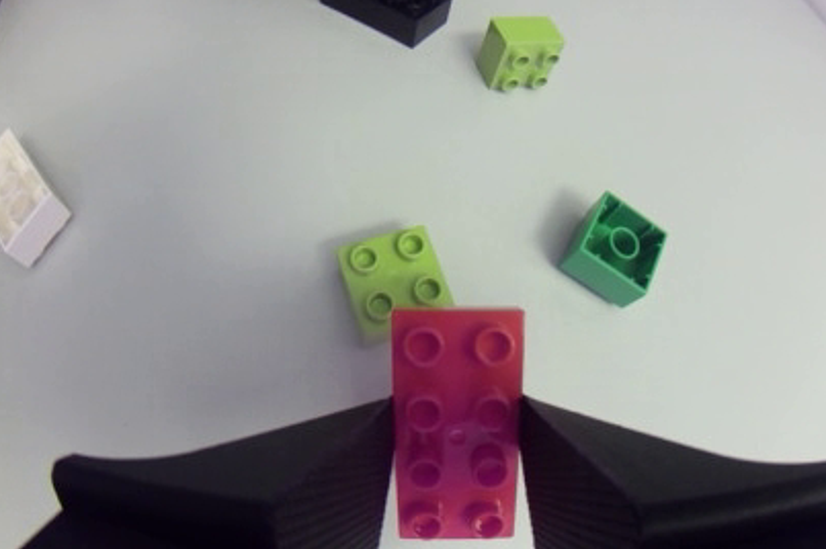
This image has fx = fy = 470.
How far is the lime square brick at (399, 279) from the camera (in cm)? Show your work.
True size ≈ 3.1 cm
Endpoints: (350, 298), (438, 265)
Size in the image = sqrt((438 - 350)^2 + (298 - 265)^2) = 94 px
Distance = focal length * true size / size in the image = 470 * 3.1 / 94 = 15.5 cm
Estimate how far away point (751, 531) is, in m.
0.039
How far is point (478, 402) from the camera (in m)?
0.108
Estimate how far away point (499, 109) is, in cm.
20.6
